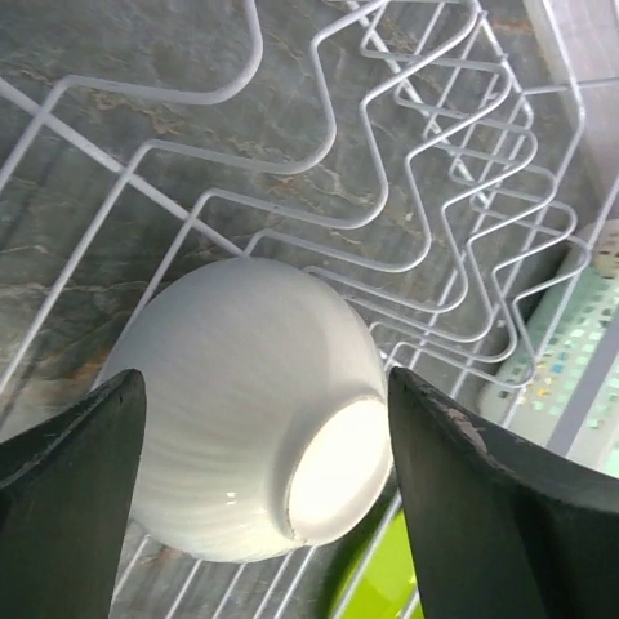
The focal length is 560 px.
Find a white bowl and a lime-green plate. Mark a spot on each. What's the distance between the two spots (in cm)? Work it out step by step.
White bowl: pixel (249, 347), depth ≈ 17.1 cm
Lime-green plate: pixel (386, 586), depth ≈ 41.3 cm
Offset in the image plane ≈ 21.5 cm
Depth offset = 41.3 - 17.1 = 24.2 cm
Total distance = √(offset in the image plane² + depth offset²) = √(21.5² + 24.2²) = 32.4 cm
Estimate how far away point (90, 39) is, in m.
0.18
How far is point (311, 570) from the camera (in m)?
0.35
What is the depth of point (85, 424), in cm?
10.3
